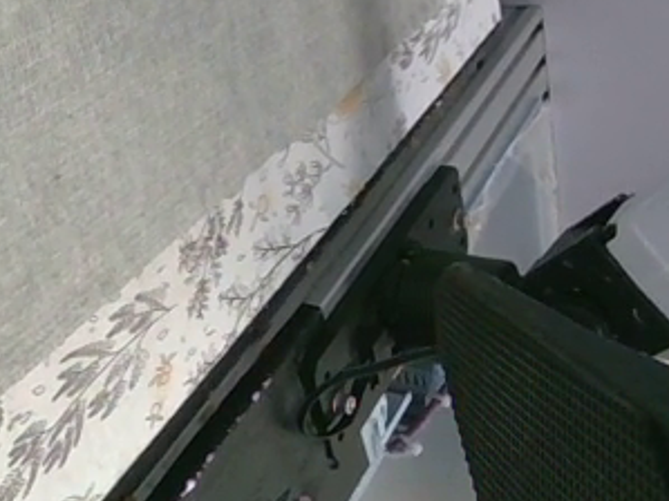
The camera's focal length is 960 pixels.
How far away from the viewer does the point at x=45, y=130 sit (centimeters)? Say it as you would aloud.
Thirty-two centimetres
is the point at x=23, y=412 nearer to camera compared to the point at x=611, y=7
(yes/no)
Yes
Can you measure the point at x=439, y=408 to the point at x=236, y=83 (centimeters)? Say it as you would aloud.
Thirty-two centimetres
